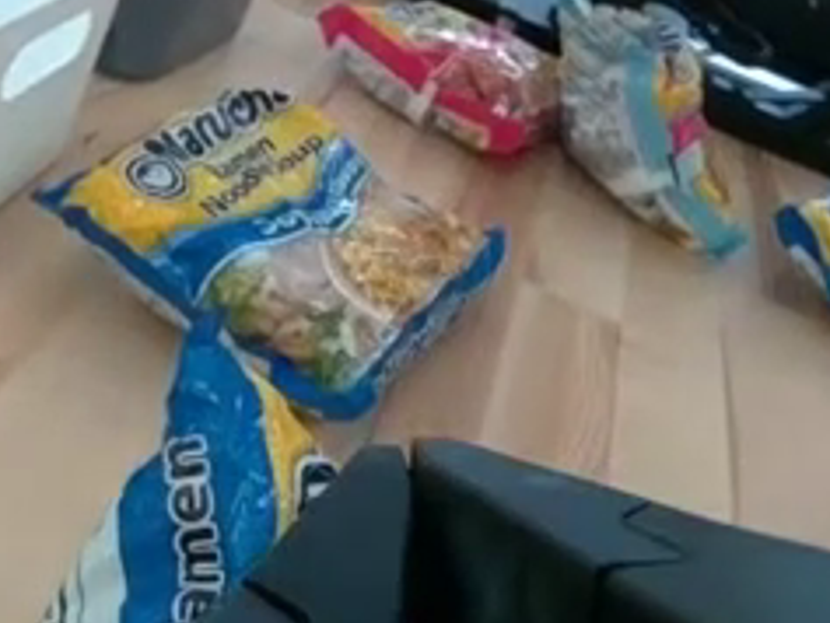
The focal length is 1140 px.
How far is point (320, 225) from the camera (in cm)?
37.5
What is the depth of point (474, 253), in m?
0.41
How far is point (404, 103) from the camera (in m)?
0.56
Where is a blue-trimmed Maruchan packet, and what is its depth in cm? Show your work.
Location: (236, 211)
Endpoints: (141, 140), (432, 342)
Apparent span = sqrt((432 - 141)**2 + (342 - 140)**2) = 354 px
Physical span ~ 11.5 cm
Distance = focal length * physical span / apparent span = 1140 * 11.5 / 354 = 37.0 cm
